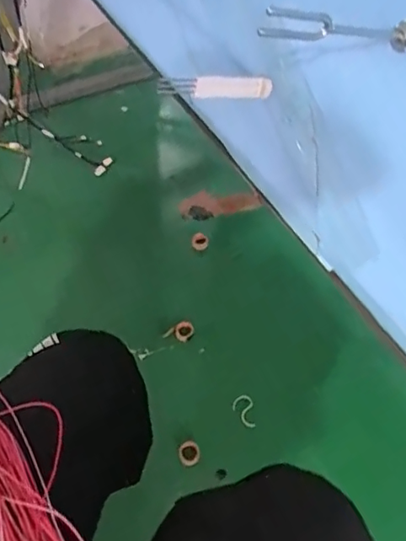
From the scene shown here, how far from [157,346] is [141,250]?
314 mm

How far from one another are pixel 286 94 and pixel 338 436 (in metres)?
0.811

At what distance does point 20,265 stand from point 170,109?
23.41 inches

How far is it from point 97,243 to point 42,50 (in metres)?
0.752

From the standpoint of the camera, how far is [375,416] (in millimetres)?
1141

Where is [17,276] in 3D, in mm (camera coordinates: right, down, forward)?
(-471, 15, 1363)

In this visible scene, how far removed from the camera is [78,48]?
5.672 feet

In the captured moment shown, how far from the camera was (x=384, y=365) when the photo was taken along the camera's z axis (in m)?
1.145

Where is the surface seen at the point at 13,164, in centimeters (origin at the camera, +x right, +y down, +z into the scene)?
(-49.6, -27.7, 139.1)

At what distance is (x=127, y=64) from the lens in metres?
1.700

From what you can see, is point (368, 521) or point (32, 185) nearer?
point (368, 521)

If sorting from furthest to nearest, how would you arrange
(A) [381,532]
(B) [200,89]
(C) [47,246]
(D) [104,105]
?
1. (D) [104,105]
2. (C) [47,246]
3. (A) [381,532]
4. (B) [200,89]

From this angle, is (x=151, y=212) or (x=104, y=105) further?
(x=104, y=105)

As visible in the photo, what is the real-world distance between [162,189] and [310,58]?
0.889 meters

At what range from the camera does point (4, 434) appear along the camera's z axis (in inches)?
17.70

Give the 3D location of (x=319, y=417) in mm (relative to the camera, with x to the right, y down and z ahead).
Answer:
(247, 310, 1177)

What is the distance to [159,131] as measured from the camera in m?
1.468

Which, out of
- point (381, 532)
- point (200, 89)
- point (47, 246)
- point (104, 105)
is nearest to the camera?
point (200, 89)

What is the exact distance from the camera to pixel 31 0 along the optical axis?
154.3 centimetres

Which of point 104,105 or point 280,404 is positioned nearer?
point 280,404

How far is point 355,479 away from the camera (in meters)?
1.132

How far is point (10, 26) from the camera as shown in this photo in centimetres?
117.1

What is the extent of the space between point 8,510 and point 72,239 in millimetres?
1037
